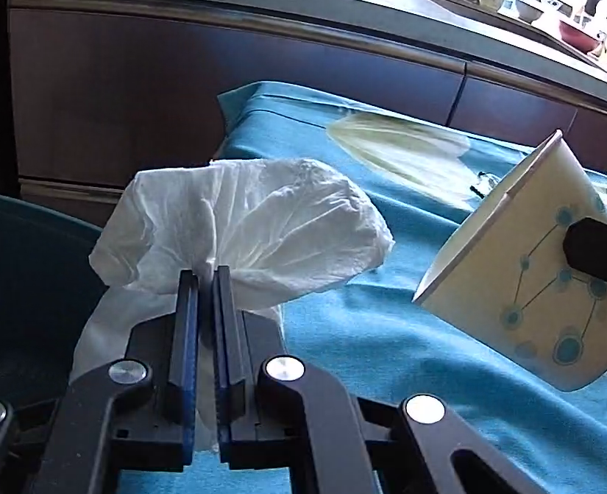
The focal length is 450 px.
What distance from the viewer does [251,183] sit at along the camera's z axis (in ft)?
0.47

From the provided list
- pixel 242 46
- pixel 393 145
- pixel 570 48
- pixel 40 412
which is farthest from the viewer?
pixel 570 48

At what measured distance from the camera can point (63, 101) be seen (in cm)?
57.0

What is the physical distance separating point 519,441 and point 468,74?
0.64 m

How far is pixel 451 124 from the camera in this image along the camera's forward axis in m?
0.76

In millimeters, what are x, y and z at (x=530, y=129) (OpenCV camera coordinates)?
(465, -206, 809)

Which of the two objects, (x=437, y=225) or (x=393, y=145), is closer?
(x=437, y=225)

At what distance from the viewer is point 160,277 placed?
12.7cm

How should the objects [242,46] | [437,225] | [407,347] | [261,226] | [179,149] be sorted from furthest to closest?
1. [179,149]
2. [242,46]
3. [437,225]
4. [407,347]
5. [261,226]

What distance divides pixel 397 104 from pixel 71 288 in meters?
0.57

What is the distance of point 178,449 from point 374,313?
196mm

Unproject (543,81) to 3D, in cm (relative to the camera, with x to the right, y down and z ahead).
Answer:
(48.2, -28.5, 75.0)

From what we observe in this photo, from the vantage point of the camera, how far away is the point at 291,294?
13.4 centimetres

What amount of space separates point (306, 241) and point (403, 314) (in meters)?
0.14

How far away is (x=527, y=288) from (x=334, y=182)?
0.265 ft

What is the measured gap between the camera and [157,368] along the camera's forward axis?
85 millimetres

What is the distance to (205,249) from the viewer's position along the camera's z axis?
0.417 ft

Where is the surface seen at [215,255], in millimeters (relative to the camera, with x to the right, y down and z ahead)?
(-25, 3, 130)

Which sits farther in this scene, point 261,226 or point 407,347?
point 407,347

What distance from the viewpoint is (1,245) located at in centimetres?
30.8

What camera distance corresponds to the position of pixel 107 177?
67.8 cm

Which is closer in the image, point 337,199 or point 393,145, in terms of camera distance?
point 337,199
